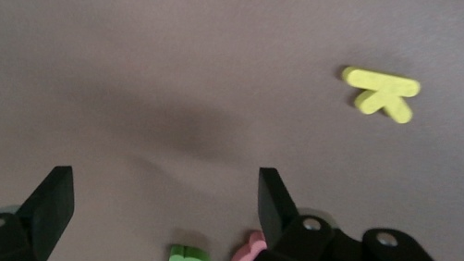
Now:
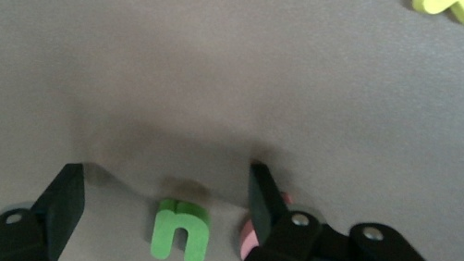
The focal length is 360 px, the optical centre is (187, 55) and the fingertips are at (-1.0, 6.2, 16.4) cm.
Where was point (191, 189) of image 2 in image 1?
[196, 237]
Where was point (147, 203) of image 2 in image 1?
[162, 248]
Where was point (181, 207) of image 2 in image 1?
[188, 252]
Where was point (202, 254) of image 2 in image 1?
out of view
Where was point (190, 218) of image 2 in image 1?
out of view
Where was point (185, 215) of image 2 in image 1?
[191, 258]
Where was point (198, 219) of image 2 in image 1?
out of view
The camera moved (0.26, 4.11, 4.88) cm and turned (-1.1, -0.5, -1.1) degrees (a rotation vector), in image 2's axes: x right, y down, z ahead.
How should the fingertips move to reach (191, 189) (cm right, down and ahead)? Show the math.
In image 1: (196, 237)
Lens distortion: small
With the camera's turn undone = (196, 237) rotated by (1.1, 0.5, 1.1) degrees = (196, 229)
Disparity in y = 229 - 189 = 40 px
Pixels from centre = 229 - 55 = 174 px
Depth = (focal length * move down - pixels from centre * move ahead) / disparity = (360 * 4.11 - 174 * 4.88) / 40 = (1479.6 - 849.12) / 40 = 630.48 / 40 = 15.8 cm
Right of the camera = (x - centre x) * depth / focal length = (191 - 187) * 15.8 / 360 = 0.2 cm
Down from the camera = (y - centre y) * depth / focal length = (189 - 55) * 15.8 / 360 = 5.9 cm
From the fingertips = (right, down, depth) - fingertips = (0.2, 5.9, 15.8) - (-1.0, 6.2, 16.4) = (1.2, -0.3, -0.6) cm
Between the fingers? yes
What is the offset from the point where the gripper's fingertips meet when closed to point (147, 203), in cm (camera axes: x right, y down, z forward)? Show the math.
In image 1: (162, 248)
Lens distortion: small
With the camera's turn undone = (162, 248) rotated by (1.1, 0.5, 1.1) degrees = (162, 239)
Disparity in y = 239 - 203 = 36 px
Pixels from centre = 239 - 55 = 184 px
Depth = (focal length * move down - pixels from centre * move ahead) / disparity = (360 * 4.11 - 184 * 4.88) / 36 = (1479.6 - 897.92) / 36 = 581.68 / 36 = 16.2 cm
Right of the camera = (x - centre x) * depth / focal length = (147 - 187) * 16.2 / 360 = -1.8 cm
Down from the camera = (y - centre y) * depth / focal length = (203 - 55) * 16.2 / 360 = 6.7 cm
From the fingertips = (right, down, depth) - fingertips = (-1.8, 6.7, 16.2) - (-1.0, 6.2, 16.4) = (-0.8, 0.5, -0.2) cm
Between the fingers? yes
